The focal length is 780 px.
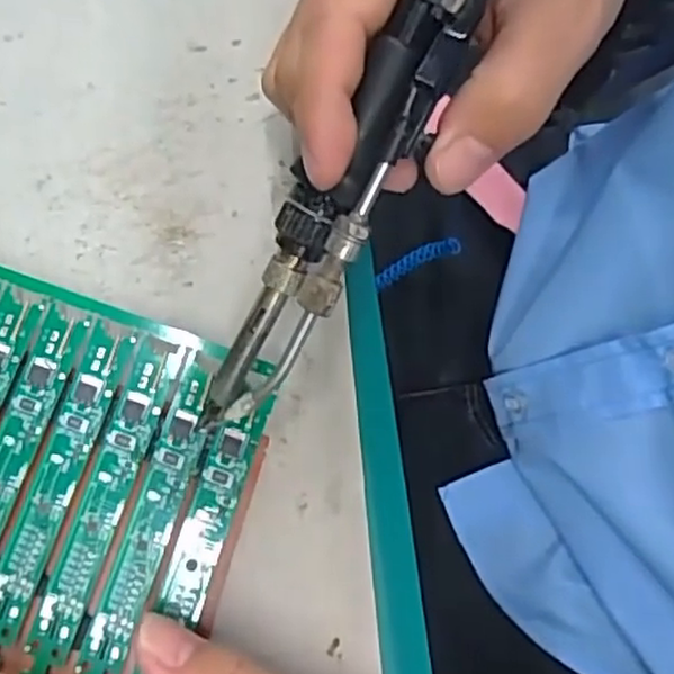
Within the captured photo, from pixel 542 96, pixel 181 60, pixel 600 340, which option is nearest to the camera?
pixel 542 96

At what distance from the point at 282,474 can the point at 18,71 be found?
0.611 feet

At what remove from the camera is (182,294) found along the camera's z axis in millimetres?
277

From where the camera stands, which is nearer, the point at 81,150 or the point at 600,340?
the point at 81,150

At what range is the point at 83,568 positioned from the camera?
242 mm

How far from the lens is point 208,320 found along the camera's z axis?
10.87 inches

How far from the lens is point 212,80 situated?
29.6 centimetres

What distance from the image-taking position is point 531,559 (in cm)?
46.2

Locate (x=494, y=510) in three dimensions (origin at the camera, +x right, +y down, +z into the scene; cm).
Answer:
(8.6, 9.6, 46.5)

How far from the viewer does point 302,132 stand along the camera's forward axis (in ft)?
0.690

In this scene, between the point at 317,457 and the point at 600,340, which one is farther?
the point at 600,340

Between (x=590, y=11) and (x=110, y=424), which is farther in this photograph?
(x=110, y=424)

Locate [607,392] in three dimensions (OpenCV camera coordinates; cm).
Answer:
(12.2, 2.4, 38.4)

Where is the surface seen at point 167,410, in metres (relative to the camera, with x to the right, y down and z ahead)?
(-0.056, 0.024, 0.254)

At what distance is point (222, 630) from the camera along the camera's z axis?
256mm

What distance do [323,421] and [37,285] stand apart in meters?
0.109

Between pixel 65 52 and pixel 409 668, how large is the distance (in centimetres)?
25.7

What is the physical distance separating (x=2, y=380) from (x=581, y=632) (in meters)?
0.349

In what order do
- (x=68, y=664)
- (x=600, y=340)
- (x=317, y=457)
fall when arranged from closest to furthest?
(x=68, y=664) → (x=317, y=457) → (x=600, y=340)

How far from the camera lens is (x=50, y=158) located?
280 millimetres

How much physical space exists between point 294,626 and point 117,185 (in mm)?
166

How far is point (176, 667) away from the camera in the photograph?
0.722 feet

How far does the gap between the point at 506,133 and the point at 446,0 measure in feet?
0.128
